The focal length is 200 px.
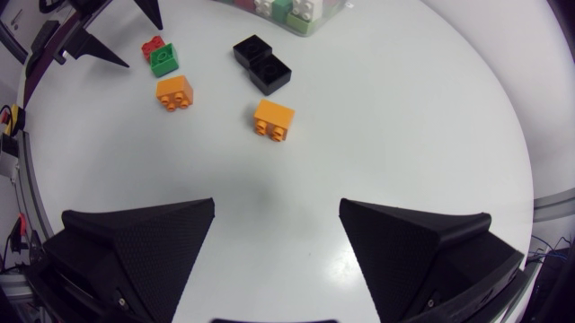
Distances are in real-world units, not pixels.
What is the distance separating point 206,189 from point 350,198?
13.9cm

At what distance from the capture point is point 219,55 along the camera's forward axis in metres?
0.224

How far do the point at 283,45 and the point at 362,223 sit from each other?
22.4cm

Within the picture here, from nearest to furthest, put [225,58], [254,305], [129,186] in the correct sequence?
1. [254,305]
2. [129,186]
3. [225,58]

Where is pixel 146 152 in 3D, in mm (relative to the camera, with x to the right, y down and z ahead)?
(-144, 1, 189)

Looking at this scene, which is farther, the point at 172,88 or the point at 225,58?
the point at 225,58

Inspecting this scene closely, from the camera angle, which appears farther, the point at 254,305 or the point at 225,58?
the point at 225,58

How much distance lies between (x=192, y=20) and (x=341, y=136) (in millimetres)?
272

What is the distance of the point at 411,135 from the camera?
208 millimetres

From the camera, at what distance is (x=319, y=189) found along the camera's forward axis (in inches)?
7.39

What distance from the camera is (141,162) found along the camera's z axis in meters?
0.185

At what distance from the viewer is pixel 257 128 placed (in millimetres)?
187

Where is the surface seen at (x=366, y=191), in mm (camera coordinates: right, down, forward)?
(87, 40, 189)

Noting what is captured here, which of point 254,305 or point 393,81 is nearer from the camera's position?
point 254,305

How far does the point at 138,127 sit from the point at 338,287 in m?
0.275

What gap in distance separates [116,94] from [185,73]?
112mm

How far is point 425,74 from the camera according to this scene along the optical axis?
0.238 metres

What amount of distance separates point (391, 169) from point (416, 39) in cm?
26.0

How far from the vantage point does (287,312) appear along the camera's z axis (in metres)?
0.153

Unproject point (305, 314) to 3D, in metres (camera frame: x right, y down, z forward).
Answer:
(0.025, 0.161, 0.153)

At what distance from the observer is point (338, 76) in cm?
22.3

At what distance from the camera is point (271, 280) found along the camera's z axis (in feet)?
0.534

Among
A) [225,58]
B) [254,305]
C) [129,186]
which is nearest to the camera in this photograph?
[254,305]
